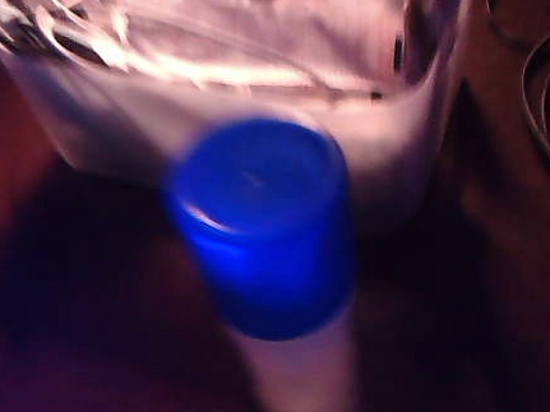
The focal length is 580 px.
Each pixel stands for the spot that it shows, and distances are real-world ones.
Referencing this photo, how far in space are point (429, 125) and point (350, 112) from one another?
0.04m

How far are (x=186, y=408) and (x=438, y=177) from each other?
0.17 metres

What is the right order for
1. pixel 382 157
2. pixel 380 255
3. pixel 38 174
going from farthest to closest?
pixel 38 174, pixel 380 255, pixel 382 157

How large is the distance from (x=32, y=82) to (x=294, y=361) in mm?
216

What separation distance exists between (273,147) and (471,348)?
0.16 meters

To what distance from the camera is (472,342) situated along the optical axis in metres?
0.25

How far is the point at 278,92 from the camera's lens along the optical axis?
10.28 inches

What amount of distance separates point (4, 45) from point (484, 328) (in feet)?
0.85

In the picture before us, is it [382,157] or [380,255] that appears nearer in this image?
[382,157]

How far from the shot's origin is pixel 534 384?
23.3 cm

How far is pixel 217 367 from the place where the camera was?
25.5 cm

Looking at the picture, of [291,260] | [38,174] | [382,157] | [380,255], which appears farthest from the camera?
[38,174]

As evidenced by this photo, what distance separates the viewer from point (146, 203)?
32.2cm

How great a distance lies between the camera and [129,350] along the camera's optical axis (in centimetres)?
26.6

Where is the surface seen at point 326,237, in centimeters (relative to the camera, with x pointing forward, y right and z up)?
(12.0, 1.1, -0.7)

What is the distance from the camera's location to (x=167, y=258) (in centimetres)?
29.6

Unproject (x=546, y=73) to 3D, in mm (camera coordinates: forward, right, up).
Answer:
(337, 155, 76)

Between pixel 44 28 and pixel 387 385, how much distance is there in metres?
0.23

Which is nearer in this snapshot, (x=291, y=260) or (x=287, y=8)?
(x=291, y=260)

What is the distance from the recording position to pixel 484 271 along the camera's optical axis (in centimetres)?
26.7

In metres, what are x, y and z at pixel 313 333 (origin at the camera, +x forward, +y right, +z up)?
(0.141, 0.009, -0.031)

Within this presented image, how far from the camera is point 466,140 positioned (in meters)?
0.32

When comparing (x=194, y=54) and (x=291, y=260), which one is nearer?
(x=291, y=260)
